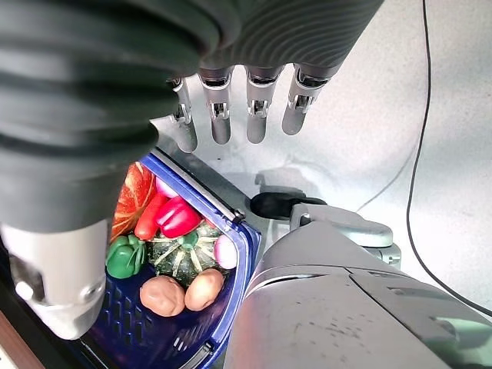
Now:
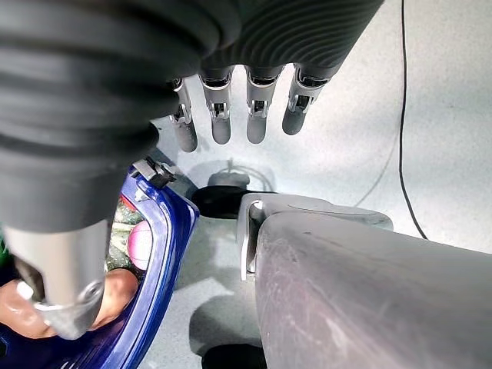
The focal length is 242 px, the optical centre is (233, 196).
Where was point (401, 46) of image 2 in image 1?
[423, 39]
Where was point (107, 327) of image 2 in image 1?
[209, 321]
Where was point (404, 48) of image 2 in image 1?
[427, 40]
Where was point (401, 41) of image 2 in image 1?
[422, 34]
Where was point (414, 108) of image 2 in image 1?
[448, 94]
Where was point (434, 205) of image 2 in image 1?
[487, 185]
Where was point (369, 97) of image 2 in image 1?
[398, 95]
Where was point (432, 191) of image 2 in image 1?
[482, 171]
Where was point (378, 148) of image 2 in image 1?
[416, 141]
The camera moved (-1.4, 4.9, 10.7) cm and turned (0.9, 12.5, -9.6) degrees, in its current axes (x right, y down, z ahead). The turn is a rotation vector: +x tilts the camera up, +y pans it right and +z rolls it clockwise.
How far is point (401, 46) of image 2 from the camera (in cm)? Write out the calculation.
Same point in image 1: (423, 39)
Lens distortion: small
With the camera's turn undone = (423, 39) rotated by (-0.9, -12.5, 9.6) degrees = (367, 90)
Disparity in y = 90 - 46 = 44 px
Pixels from centre = 90 - 196 = -106 px
Depth = (focal length · move down - pixels from centre · move ahead) / disparity = (242 · 4.9 - (-106) · 10.7) / 44 = (1185.8 - (-1134.2)) / 44 = 2320 / 44 = 52.7 cm
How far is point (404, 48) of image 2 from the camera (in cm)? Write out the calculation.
Same point in image 1: (427, 40)
Lens distortion: small
With the camera's turn undone = (427, 40) rotated by (-0.9, -12.5, 9.6) degrees = (370, 92)
Disparity in y = 92 - 48 = 44 px
Pixels from centre = 92 - 196 = -104 px
Depth = (focal length · move down - pixels from centre · move ahead) / disparity = (242 · 4.9 - (-104) · 10.7) / 44 = (1185.8 - (-1112.8)) / 44 = 2298.6 / 44 = 52.2 cm
